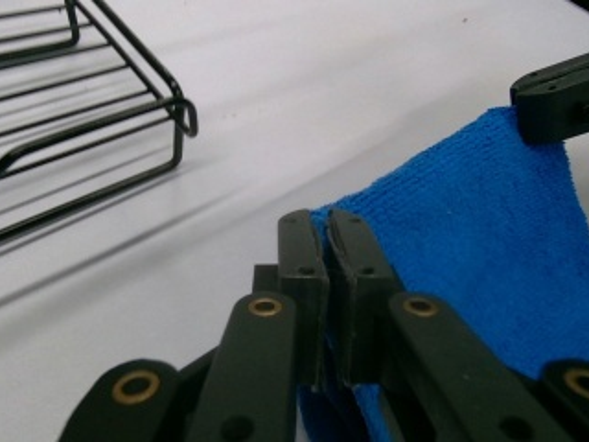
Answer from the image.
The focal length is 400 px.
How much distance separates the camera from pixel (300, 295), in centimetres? 7.8 centimetres.
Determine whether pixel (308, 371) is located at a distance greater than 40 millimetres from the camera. Yes.
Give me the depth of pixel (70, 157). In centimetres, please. 17.7 centimetres.
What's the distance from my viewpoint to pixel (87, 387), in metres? 0.127 metres.
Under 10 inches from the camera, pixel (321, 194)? Yes.
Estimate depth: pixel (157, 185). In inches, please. 7.0 inches.
